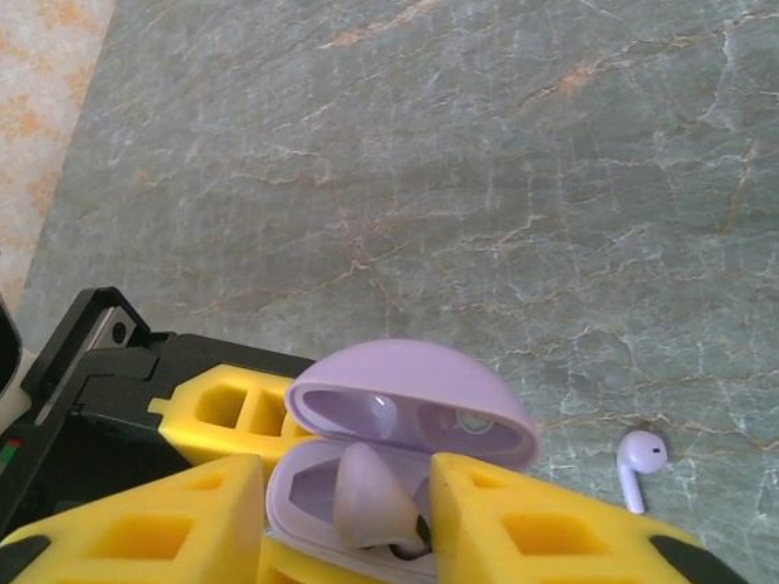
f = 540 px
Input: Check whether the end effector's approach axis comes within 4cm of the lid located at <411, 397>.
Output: Yes
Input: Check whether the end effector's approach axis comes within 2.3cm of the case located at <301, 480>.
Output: Yes
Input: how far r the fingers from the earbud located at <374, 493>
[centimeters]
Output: Approx. 0.5cm
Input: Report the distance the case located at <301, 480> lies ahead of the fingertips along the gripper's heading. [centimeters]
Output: Approx. 0.7cm
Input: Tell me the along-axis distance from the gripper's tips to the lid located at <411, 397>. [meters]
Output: Approx. 0.006m
